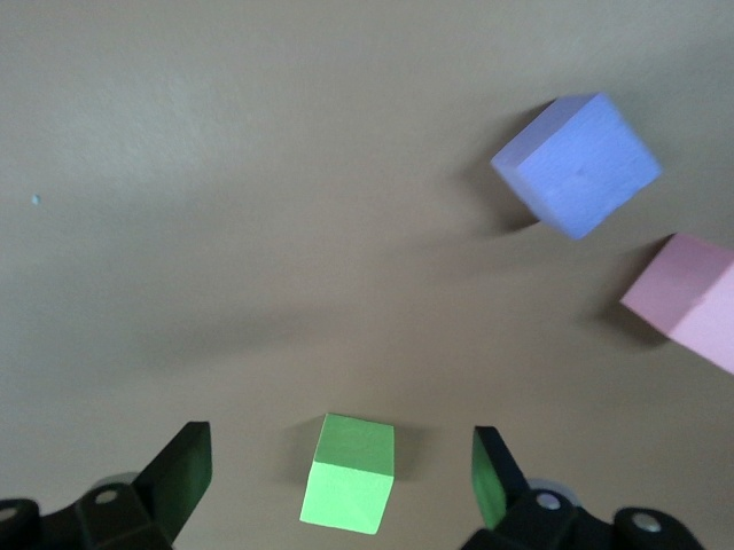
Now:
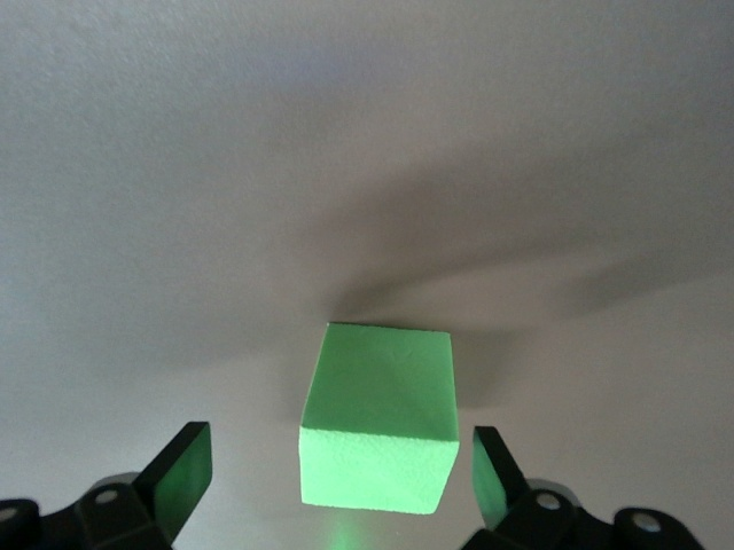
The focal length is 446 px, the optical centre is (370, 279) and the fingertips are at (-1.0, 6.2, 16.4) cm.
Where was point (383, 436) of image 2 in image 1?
[355, 470]
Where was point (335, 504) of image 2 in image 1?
[318, 522]
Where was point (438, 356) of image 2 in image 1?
[386, 437]
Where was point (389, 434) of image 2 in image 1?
[358, 469]
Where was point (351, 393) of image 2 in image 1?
[339, 448]
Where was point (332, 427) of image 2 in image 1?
[329, 462]
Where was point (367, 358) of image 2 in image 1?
[348, 432]
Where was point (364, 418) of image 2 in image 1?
[345, 460]
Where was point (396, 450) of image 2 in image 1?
[360, 480]
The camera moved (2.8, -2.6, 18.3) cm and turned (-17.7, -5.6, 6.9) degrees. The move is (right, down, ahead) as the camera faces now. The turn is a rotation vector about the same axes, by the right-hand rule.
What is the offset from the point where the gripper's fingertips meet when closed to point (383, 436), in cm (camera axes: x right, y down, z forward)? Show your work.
Same point in image 1: (355, 470)
Lens distortion: small
Corrected for the turn = (355, 470) rotated by (17.7, 5.6, -6.9) degrees = (412, 320)
Parallax in y = 320 - 436 = -116 px
Pixels from centre = 320 - 279 = 41 px
Depth = (focal length × move down - pixels from centre × move ahead) / parallax = (446 × (-2.6) - 41 × 18.3) / (-116) = (-1159.6 - 750.3) / (-116) = -1909.9 / (-116) = 16.5 cm
Right of the camera = (x - centre x) × depth / focal length = (383 - 370) × 16.5 / 446 = 0.5 cm
Down from the camera = (y - centre y) × depth / focal length = (436 - 279) × 16.5 / 446 = 5.8 cm
From the fingertips = (right, down, depth) - fingertips = (0.5, 5.8, 16.5) - (-1.0, 6.2, 16.4) = (1.5, -0.4, 0.1) cm
Is that point where the fingertips would close? yes
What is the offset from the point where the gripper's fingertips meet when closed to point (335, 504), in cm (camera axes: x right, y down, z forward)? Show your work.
Same point in image 1: (318, 522)
Lens distortion: small
Corrected for the turn = (318, 522) rotated by (17.7, 5.6, -6.9) degrees = (384, 366)
Parallax in y = 366 - 504 = -138 px
Pixels from centre = 366 - 279 = 87 px
Depth = (focal length × move down - pixels from centre × move ahead) / parallax = (446 × (-2.6) - 87 × 18.3) / (-138) = (-1159.6 - 1592.1) / (-138) = -2751.7 / (-138) = 19.9 cm
Right of the camera = (x - centre x) × depth / focal length = (335 - 370) × 19.9 / 446 = -1.6 cm
Down from the camera = (y - centre y) × depth / focal length = (504 - 279) × 19.9 / 446 = 10.0 cm
From the fingertips = (right, down, depth) - fingertips = (-1.6, 10.0, 19.9) - (-1.0, 6.2, 16.4) = (-0.6, 3.8, 3.5) cm
Is that point where the fingertips would close? no
